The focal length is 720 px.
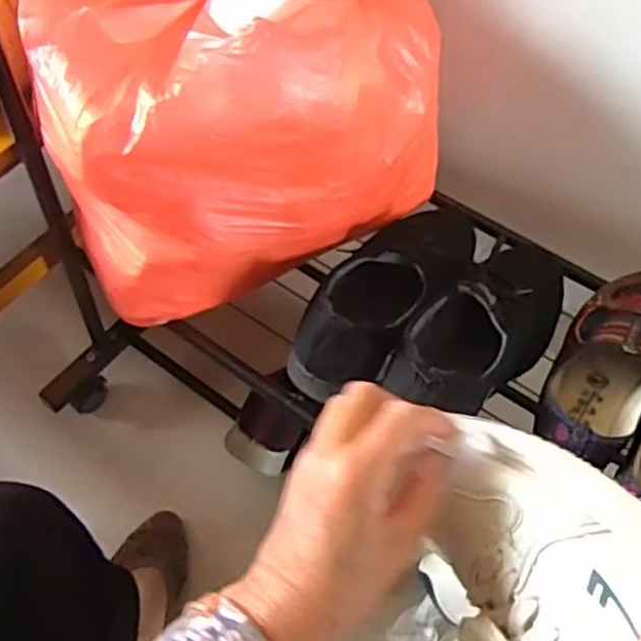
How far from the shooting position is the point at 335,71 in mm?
479

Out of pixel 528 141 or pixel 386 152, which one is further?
pixel 528 141

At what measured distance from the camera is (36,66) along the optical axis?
0.506 metres

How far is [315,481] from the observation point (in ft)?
1.123

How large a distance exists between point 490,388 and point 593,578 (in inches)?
10.80

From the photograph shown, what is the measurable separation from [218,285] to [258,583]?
0.334 metres

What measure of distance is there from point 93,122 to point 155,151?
0.148ft

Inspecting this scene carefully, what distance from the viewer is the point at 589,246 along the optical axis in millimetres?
891

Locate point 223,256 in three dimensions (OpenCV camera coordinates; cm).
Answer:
(-8.0, -5.3, 58.5)

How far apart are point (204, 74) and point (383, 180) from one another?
0.599 feet

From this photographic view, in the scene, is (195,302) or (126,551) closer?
(195,302)

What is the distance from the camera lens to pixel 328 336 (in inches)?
23.38

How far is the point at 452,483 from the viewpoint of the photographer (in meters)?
0.377

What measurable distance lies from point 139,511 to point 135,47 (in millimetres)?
624

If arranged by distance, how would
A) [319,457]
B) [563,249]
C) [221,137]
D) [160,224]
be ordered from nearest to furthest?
[319,457], [221,137], [160,224], [563,249]

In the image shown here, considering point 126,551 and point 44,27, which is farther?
point 126,551

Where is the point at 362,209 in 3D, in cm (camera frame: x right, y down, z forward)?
(3.5, -9.5, 60.6)

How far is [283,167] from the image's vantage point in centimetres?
53.1

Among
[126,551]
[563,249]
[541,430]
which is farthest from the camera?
[563,249]

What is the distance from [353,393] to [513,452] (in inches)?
3.43

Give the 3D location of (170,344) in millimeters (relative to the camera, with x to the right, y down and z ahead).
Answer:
(-195, 30, 929)

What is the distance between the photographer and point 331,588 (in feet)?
1.072

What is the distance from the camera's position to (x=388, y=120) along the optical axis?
575 millimetres
